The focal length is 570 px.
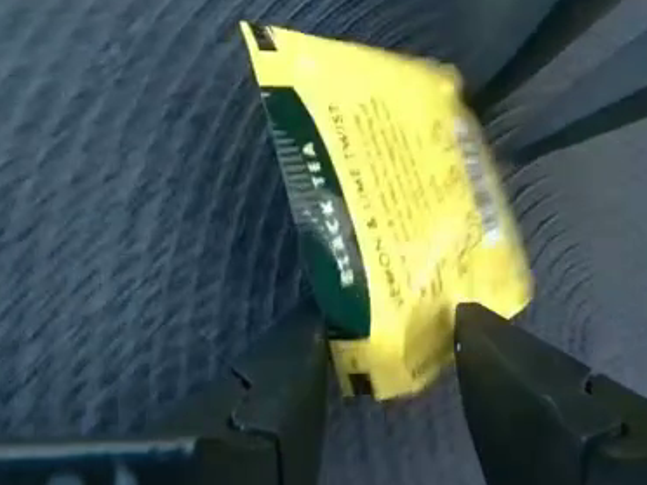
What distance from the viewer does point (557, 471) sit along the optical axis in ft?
0.219

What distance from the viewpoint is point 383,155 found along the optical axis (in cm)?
11.2

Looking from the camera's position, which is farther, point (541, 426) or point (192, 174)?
point (192, 174)

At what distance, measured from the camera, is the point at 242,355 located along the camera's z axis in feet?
0.264

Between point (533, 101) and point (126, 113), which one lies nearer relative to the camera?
point (126, 113)

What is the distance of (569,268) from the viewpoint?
156mm

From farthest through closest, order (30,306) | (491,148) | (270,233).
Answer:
(491,148), (270,233), (30,306)

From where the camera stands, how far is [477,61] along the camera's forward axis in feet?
0.478

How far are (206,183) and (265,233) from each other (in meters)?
0.015

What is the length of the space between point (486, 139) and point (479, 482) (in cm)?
8.3

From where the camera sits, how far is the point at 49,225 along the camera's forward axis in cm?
9.3

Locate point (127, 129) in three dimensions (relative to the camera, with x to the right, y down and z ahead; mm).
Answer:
(-35, -20, 102)

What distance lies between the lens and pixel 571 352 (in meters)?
0.150

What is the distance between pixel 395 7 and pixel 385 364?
0.297 feet

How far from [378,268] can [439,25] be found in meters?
0.080

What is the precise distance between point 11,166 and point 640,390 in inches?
6.70

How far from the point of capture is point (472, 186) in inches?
5.21

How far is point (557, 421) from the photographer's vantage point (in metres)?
0.066

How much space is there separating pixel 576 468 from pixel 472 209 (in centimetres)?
7.6

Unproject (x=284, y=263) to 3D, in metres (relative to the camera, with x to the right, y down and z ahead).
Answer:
(-0.008, 0.004, 0.113)

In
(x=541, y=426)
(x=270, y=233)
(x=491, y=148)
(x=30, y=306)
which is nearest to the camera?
(x=541, y=426)

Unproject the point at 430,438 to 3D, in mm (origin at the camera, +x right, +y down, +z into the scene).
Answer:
(23, 43, 123)
